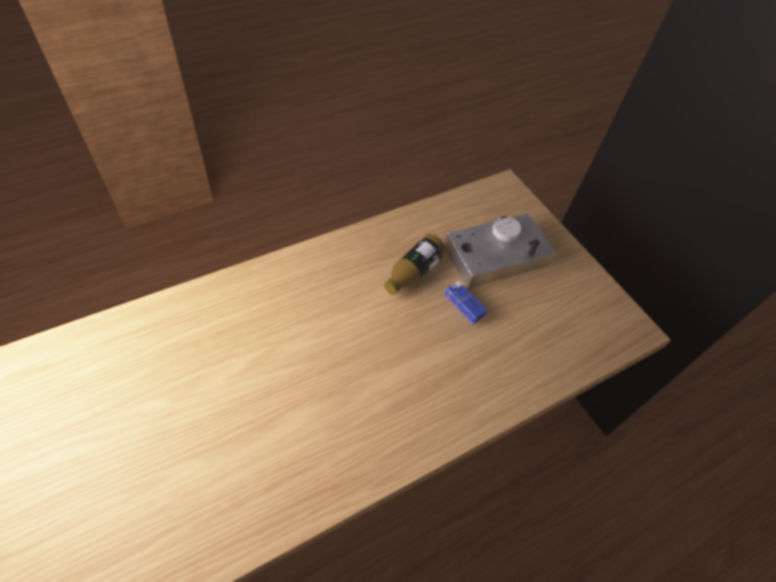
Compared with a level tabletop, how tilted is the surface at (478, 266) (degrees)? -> 1 deg
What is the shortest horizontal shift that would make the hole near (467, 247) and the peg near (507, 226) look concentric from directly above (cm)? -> 9.7cm
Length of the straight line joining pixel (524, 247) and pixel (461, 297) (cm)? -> 17.9cm
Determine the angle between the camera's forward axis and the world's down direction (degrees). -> 36 deg
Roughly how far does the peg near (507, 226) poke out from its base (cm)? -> 1.6cm
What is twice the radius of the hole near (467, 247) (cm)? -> 2.6cm
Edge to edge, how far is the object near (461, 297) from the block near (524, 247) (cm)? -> 1.8cm
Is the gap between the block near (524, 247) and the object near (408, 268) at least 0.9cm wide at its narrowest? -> yep
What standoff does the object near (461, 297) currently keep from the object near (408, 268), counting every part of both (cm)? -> 5.0cm
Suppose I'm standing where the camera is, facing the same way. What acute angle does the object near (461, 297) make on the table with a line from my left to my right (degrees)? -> 53 deg
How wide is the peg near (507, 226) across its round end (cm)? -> 5.4cm
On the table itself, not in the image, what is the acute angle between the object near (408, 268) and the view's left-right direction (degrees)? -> 51 deg
